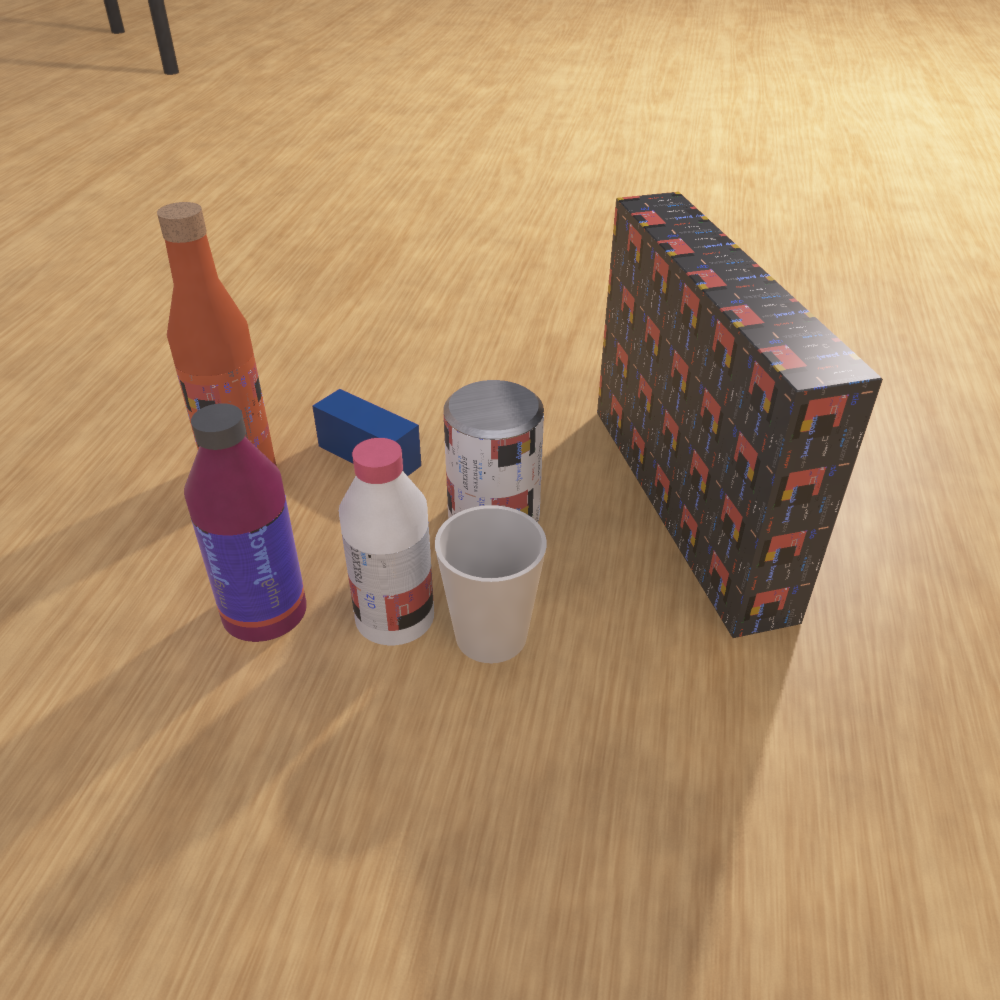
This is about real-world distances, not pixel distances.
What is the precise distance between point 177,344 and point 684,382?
1.221 ft

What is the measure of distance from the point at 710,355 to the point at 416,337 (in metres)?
0.429

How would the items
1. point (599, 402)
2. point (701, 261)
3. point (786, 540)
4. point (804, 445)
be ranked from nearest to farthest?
point (804, 445), point (786, 540), point (701, 261), point (599, 402)

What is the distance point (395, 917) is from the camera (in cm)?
47.3

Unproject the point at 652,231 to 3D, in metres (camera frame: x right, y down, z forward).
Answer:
(0.112, -0.197, 0.649)

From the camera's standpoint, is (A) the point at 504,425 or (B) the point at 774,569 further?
(A) the point at 504,425

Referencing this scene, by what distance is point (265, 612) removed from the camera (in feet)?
1.975

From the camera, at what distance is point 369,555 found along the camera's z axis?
56.1cm

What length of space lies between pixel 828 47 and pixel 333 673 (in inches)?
72.53

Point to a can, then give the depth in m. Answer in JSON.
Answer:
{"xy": [494, 447], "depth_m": 0.628}

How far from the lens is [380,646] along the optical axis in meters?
0.615

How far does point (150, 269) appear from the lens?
3.478 feet

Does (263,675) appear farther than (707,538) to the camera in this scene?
No

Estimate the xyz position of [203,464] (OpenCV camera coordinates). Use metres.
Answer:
(-0.180, -0.022, 0.538)

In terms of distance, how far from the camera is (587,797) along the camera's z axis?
527mm

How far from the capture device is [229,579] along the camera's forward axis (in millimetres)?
579

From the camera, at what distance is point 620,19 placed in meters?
2.053

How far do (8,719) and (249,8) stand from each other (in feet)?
6.779

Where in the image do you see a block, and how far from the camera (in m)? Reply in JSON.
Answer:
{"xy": [362, 423], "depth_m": 0.743}
